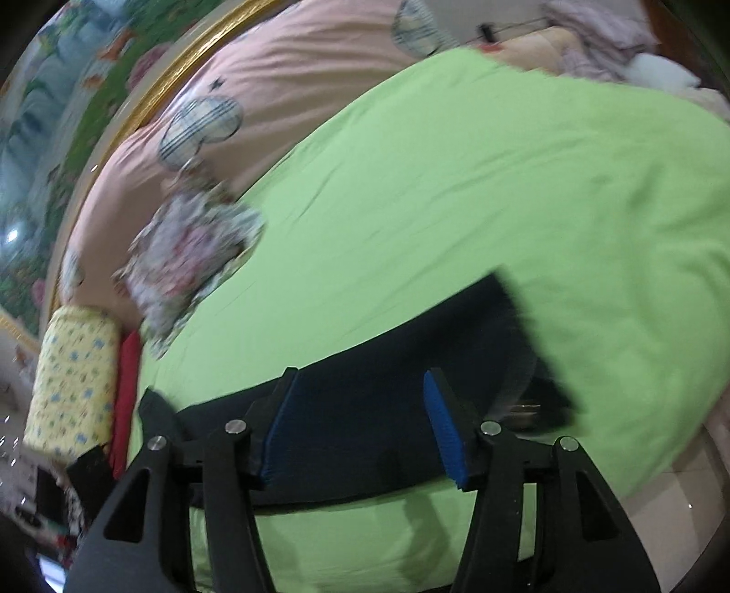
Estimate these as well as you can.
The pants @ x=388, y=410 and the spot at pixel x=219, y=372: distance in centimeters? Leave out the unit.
31.3
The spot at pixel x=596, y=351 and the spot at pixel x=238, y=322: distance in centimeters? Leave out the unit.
45.0
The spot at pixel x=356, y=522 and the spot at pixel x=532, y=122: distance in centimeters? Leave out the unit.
45.0
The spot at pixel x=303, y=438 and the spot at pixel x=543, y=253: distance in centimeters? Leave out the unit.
24.3
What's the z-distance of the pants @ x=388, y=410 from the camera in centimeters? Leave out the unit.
18.5
